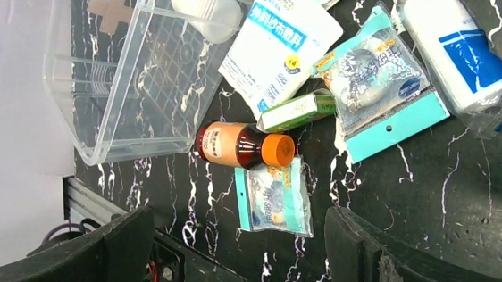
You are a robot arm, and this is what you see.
Prompt: Estimate the bottle's real width, not how big it looks in the image.
Response: The breadth of the bottle is about 1.6 inches.

Prompt: Along the viewing direction, how far away is the packet?
Response: The distance between the lens and the packet is 13.2 inches.

Prompt: Please give distance of the bottle at x=242, y=146 from the packet at x=275, y=199.
Response: In the real scene, the bottle and the packet are separated by 2.4 inches, point to point.

Prompt: Please report the distance between the lens and the bottle.
Response: Looking through the camera, the bottle is about 12.5 inches away.

